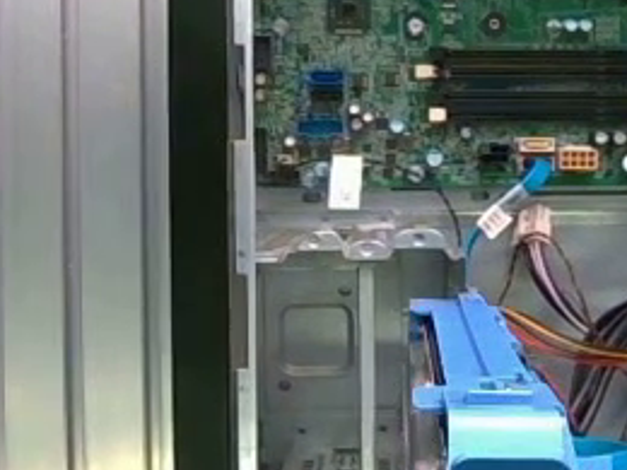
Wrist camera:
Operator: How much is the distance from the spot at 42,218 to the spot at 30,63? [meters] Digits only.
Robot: 0.078
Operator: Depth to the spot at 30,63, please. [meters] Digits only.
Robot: 0.496
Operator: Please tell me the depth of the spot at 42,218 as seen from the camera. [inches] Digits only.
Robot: 19.8
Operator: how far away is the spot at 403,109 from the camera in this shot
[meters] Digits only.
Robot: 0.463
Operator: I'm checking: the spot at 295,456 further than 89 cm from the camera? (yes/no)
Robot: no
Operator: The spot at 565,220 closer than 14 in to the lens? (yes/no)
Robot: no
